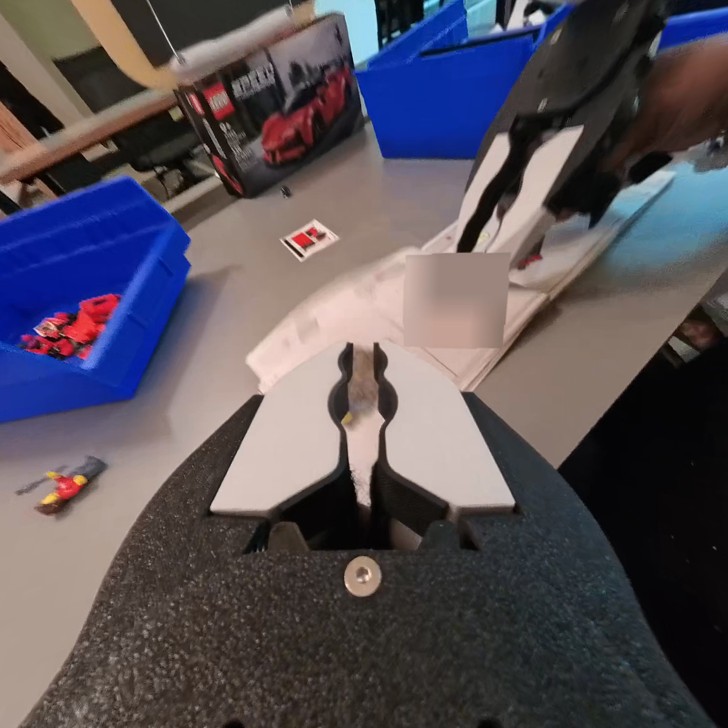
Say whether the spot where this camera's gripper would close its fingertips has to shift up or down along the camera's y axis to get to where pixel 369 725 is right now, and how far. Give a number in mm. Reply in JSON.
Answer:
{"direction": "down", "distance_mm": 52}

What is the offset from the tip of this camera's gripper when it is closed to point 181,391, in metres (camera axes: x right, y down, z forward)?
(-0.157, 0.032, 0.119)

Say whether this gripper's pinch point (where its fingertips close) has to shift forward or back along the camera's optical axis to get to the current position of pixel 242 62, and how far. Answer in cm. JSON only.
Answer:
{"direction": "forward", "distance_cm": 25.2}

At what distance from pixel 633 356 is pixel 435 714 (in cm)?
21.1

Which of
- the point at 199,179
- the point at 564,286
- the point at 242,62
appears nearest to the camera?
the point at 564,286

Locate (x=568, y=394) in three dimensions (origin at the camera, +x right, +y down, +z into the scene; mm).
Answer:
(117, 18, 175)

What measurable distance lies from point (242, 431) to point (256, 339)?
0.212 metres

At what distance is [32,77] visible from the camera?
10.576 ft

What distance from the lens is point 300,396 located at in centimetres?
9.4

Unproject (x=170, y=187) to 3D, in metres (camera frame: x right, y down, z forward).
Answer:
(-1.686, -1.540, 2.660)

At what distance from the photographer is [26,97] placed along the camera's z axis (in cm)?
209.9

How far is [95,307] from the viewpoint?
343 millimetres

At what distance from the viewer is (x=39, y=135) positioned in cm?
216.4

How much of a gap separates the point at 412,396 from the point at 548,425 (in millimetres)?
117

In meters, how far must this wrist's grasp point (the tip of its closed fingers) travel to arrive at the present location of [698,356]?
0.210

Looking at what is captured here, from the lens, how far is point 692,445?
0.148 metres

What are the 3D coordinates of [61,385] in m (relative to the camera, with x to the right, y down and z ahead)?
(-0.236, 0.017, 0.239)

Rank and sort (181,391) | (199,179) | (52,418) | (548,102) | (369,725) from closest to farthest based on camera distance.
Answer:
(369,725) < (548,102) < (181,391) < (52,418) < (199,179)

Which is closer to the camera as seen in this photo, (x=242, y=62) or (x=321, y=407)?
(x=321, y=407)

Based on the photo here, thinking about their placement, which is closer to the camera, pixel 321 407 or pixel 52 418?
pixel 321 407

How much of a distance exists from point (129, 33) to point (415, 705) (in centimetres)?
68.8

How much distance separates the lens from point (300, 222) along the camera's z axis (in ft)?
1.306

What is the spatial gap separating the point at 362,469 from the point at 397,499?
0.372ft

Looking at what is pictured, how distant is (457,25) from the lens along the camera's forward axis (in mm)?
471

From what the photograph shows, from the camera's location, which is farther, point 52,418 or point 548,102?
point 52,418

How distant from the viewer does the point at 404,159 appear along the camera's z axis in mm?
430

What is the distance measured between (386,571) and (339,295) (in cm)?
22.5
